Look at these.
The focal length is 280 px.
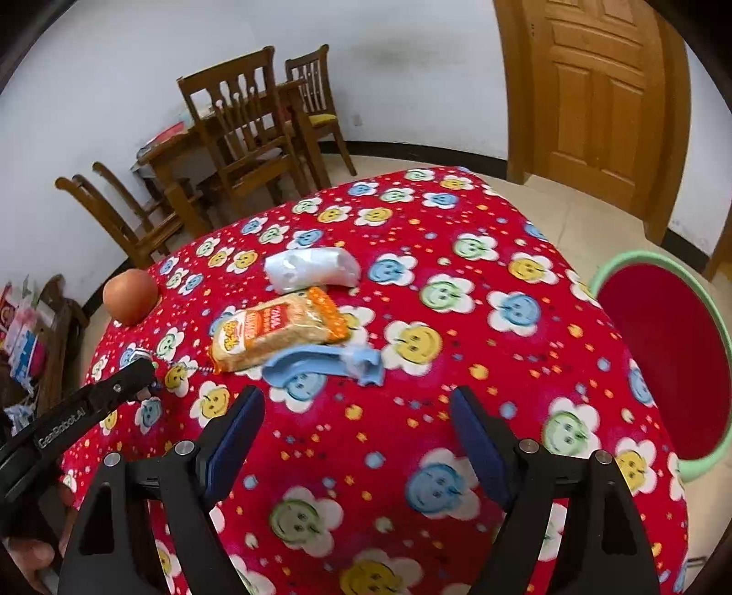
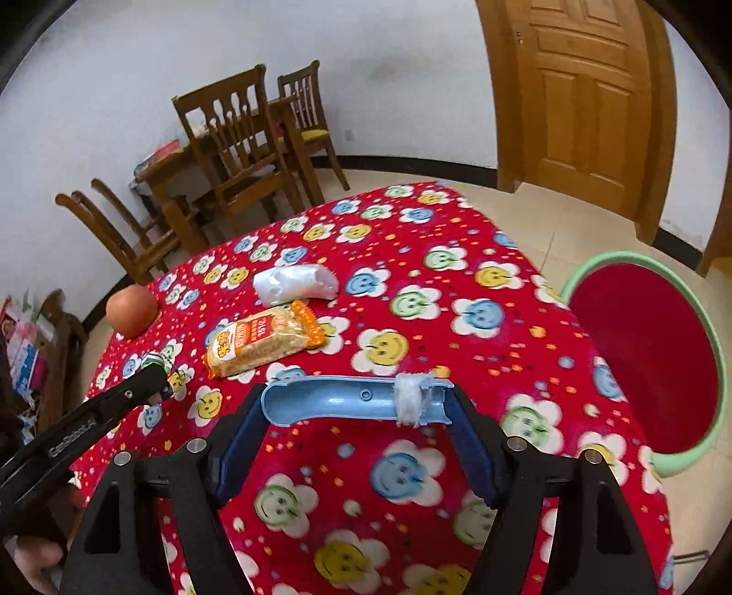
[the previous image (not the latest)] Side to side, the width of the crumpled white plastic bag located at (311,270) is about 2.8 centimeters.
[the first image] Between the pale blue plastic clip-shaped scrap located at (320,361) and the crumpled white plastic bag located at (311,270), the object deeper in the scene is the crumpled white plastic bag.
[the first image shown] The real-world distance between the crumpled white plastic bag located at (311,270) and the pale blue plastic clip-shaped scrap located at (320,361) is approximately 6.7 centimeters.
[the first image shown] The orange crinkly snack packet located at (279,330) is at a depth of 17.3 centimeters.
